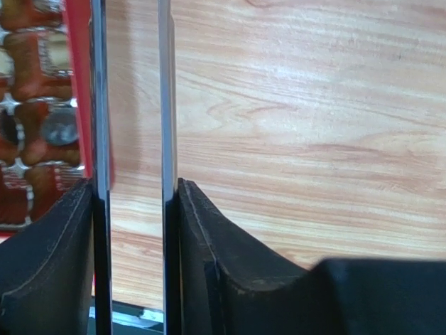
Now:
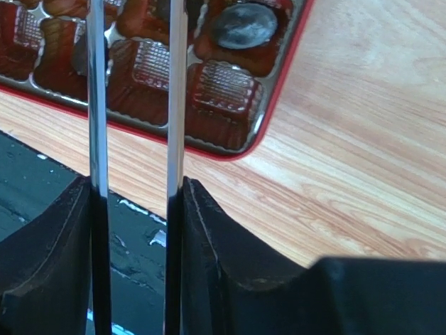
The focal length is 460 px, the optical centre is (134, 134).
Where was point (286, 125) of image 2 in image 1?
[139, 188]
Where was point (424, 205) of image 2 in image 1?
[271, 219]
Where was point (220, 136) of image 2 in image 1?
hidden
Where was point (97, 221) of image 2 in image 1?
on the gripper
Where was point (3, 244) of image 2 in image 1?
on the gripper
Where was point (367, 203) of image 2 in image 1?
hidden
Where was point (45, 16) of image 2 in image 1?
out of view
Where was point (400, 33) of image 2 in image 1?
[186, 94]
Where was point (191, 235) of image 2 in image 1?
on the gripper
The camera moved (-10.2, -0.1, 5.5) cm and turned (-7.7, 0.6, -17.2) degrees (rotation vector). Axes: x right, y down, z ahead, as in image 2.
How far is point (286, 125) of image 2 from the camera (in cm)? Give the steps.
Match in image 1: (139, 188)
Lens distortion: small
Without the rotation = (139, 188) rotated by (7.7, -0.6, 17.2) degrees = (127, 125)
Shift in x = 127 − 286 = -159 px
Pixels from centre = 127 − 134 = -7 px
Depth = (focal length × move right − pixels from centre × move ahead) ÷ shift = (460 × (-10.2) − (-7) × 5.5) ÷ (-159) = (-4692 − (-38.5)) ÷ (-159) = -4653.5 ÷ (-159) = 29.3 cm
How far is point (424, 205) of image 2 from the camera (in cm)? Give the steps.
Match in image 1: (271, 219)
Lens distortion: small
Without the rotation = (271, 219) rotated by (7.7, -0.6, 17.2) degrees = (242, 192)
Shift in x = 242 − 424 = -182 px
Pixels from centre = 242 − 134 = 108 px
Depth = (focal length × move right − pixels from centre × move ahead) ÷ shift = (460 × (-10.2) − 108 × 5.5) ÷ (-182) = (-4692 − 594) ÷ (-182) = -5286 ÷ (-182) = 29.0 cm
